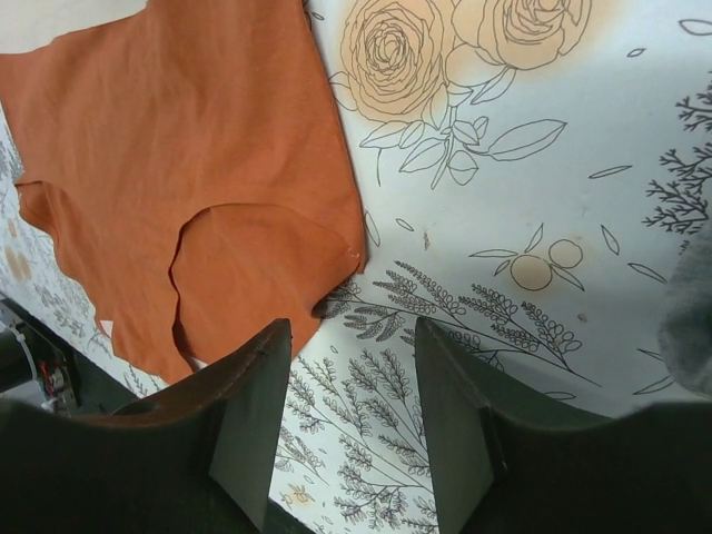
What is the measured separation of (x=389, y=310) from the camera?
0.16 metres

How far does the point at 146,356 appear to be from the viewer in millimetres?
292

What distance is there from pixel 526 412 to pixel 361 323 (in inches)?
4.04

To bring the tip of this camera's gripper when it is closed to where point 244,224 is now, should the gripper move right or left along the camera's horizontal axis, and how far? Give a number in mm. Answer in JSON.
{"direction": "left", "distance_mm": 47}

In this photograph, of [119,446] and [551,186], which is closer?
[119,446]

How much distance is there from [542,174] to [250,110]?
0.11 m

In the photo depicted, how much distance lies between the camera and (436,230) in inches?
5.45

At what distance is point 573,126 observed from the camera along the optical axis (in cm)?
10.7

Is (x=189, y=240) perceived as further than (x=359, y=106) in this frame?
Yes

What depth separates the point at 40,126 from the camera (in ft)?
0.97

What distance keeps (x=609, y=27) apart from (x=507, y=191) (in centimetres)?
4.3

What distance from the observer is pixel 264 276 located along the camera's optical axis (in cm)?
19.3

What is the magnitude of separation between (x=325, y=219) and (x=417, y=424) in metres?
0.09

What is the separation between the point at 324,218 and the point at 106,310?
24.0cm

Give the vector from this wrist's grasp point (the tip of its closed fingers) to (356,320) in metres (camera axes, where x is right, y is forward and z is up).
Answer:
(0.001, 0.022, 0.000)

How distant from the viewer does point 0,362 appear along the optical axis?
1.471 feet

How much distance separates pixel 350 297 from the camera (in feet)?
0.56

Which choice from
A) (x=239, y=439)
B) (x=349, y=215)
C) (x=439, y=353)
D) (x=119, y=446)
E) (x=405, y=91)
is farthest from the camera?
(x=349, y=215)

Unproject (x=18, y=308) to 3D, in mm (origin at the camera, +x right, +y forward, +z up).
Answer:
(-393, 503, -43)

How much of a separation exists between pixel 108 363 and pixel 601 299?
376 mm

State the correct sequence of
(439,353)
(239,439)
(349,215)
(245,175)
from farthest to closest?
(245,175) → (349,215) → (439,353) → (239,439)

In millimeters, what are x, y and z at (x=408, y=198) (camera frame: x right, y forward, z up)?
(17, 142, 24)

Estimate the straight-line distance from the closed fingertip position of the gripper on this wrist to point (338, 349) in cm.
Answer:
3.6

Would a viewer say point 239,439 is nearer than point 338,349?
Yes

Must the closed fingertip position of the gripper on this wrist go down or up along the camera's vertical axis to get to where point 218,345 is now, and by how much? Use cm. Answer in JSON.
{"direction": "down", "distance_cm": 2.1}

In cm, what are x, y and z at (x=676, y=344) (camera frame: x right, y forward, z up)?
(6.0, 8.1, -1.3)

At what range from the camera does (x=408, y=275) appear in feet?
0.49
